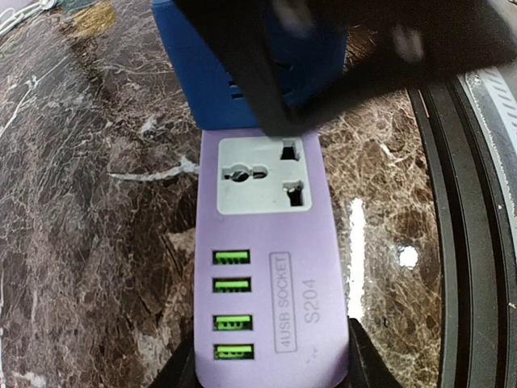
the purple power strip at <295, 299> offset from gripper (L/R) (metres)	right: 0.01
the purple power strip at <295, 299> depth from viewpoint (metres)	0.08
